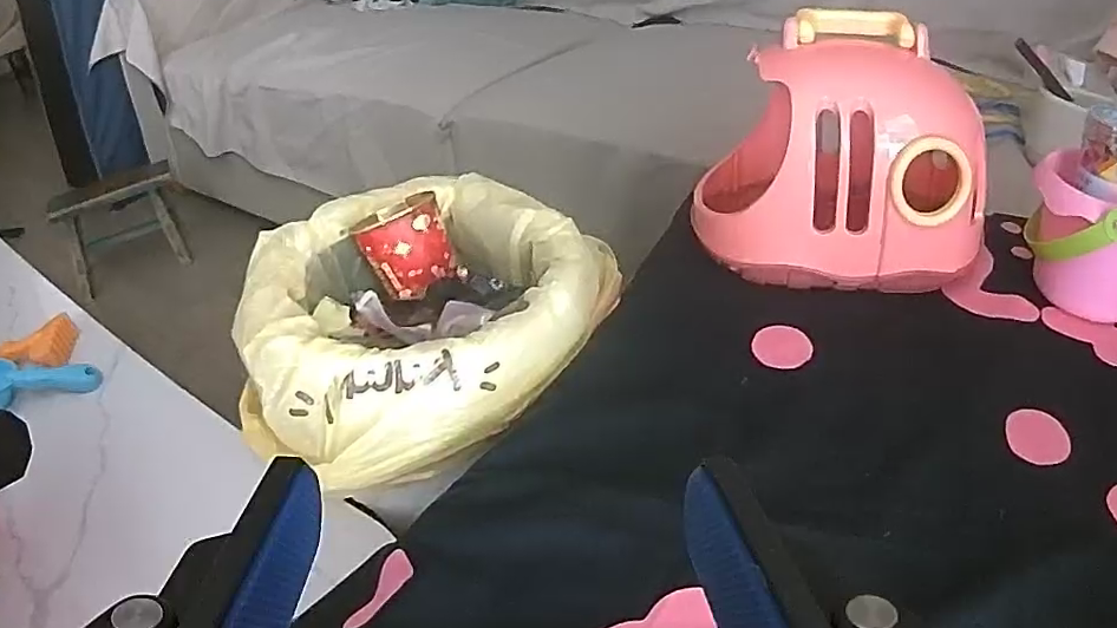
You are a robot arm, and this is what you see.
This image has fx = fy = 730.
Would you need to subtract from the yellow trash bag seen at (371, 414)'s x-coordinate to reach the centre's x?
no
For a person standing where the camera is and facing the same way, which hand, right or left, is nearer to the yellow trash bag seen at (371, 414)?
left
